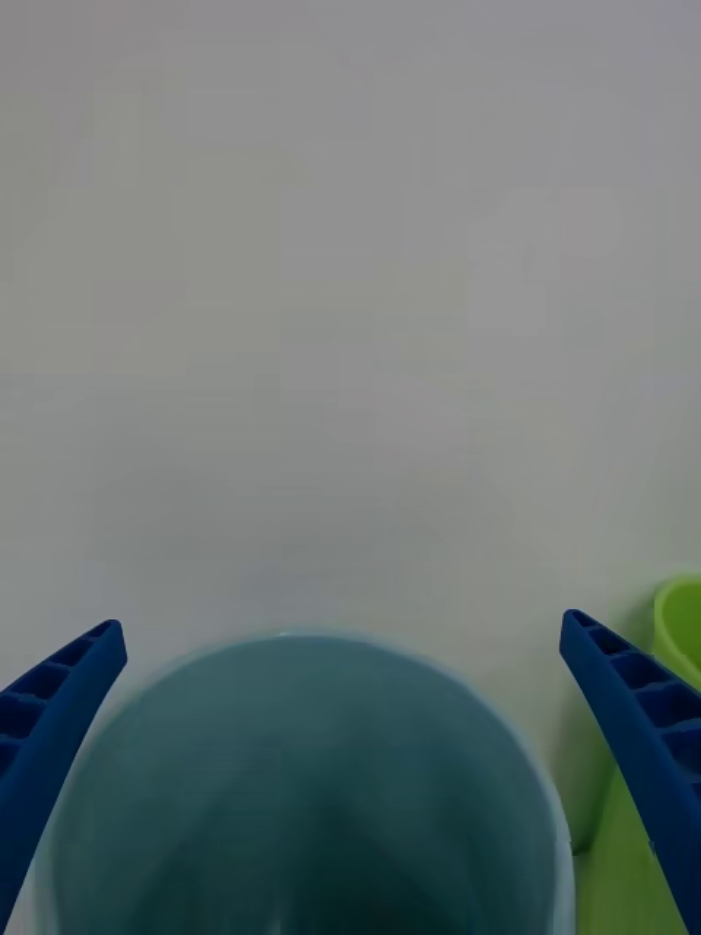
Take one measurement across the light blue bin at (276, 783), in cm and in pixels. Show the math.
Actual size ≈ 16.0 cm
Opposite edges: (70, 785), (549, 785)
Apparent size = 549 − 70 = 479 px
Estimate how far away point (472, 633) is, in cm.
30.8
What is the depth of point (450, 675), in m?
0.243
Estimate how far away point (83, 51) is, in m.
0.176
